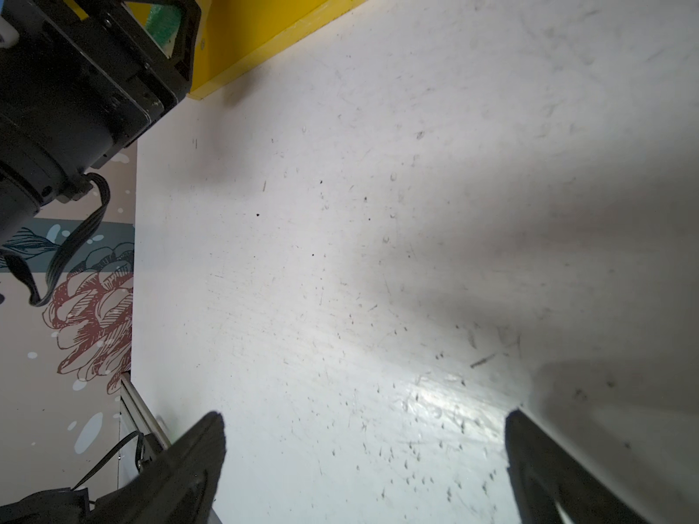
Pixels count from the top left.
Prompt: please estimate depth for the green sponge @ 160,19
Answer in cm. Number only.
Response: 19.7

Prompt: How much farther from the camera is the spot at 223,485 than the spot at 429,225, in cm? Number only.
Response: 14.9

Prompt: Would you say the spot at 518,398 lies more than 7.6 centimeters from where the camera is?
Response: yes

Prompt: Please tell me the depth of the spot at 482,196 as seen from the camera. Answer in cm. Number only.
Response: 11.5

